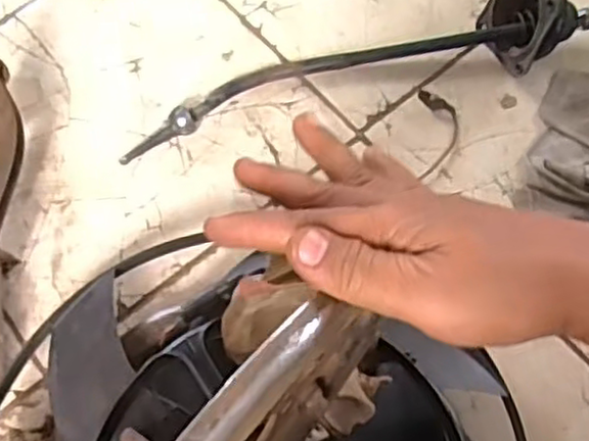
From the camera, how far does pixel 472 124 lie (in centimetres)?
78.2

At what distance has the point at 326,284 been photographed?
278mm

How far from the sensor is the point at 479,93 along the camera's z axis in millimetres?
792

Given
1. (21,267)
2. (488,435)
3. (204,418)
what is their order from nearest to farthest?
(204,418) < (488,435) < (21,267)

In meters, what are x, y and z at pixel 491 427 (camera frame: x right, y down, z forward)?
(0.180, 0.189, 0.650)

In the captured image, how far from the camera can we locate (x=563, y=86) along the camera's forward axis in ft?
2.57

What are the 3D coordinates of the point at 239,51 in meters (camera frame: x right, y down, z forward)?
(-0.062, -0.194, 0.825)

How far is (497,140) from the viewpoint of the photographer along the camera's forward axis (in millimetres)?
773

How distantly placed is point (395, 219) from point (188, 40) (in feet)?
2.01

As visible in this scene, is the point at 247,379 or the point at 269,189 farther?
the point at 269,189

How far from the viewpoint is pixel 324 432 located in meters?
0.54

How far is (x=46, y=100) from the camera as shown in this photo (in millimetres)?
815

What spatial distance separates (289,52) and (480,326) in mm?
608

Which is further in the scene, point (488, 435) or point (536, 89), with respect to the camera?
point (536, 89)

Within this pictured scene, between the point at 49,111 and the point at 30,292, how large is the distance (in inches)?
8.12

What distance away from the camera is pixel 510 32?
2.574 ft

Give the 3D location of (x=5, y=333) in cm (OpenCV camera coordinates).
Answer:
(-27.9, 10.9, 71.5)

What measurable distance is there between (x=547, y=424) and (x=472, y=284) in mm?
459

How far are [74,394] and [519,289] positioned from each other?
48.2cm

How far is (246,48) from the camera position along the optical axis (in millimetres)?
827

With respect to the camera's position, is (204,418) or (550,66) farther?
(550,66)

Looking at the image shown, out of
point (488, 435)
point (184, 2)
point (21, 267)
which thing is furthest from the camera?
point (184, 2)

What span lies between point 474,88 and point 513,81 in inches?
1.78
